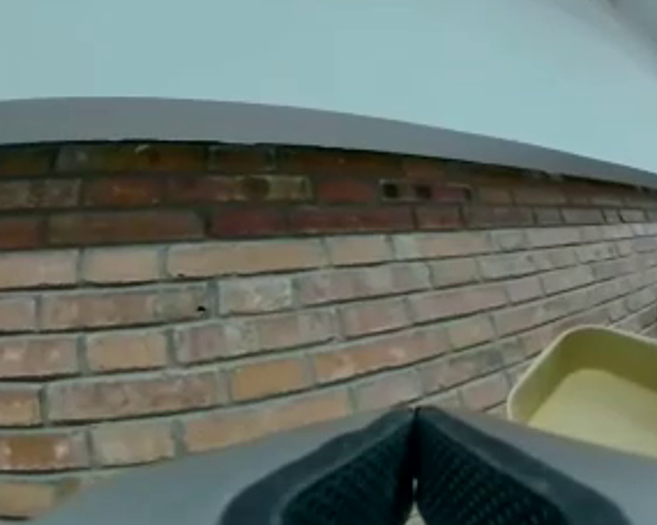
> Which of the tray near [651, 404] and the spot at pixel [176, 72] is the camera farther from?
spot at pixel [176, 72]
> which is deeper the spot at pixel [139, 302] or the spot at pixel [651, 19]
spot at pixel [651, 19]
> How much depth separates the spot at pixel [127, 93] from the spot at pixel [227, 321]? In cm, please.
9.5
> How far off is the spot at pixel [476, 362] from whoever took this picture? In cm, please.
56.6
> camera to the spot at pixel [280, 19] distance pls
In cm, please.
49.8
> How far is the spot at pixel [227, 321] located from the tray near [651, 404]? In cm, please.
47.4
